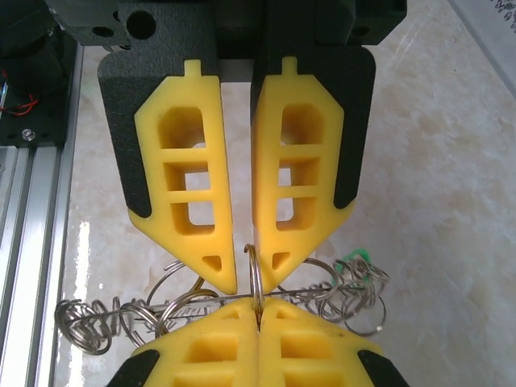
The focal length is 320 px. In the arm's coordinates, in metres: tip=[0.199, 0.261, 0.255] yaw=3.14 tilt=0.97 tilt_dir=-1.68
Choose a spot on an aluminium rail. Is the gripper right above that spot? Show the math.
Aluminium rail: pixel (32, 210)
Spot straight below the gripper: (220, 356)
Error right in the image ≈ -0.211 m
Error up in the image ≈ 0.141 m
Image right, in the arm's axes = (cos(yaw), sin(yaw)) = (cos(3.14), sin(3.14)) = (-1.000, 0.002)
Image up, in the arm's axes = (-sin(yaw), cos(yaw)) = (-0.002, -1.000)
Move = error right × image right + error up × image up = -0.211 × (-1.000, 0.002) + 0.141 × (-0.002, -1.000) = (0.211, -0.141) m
Target = tip + move = (0.199, 0.261) + (0.211, -0.141) = (0.410, 0.120) m
Length of the move = √(0.211² + (-0.141)²) = 0.254 m
Lined up (within 0.02 m)? 0.254 ≥ 0.02, so no
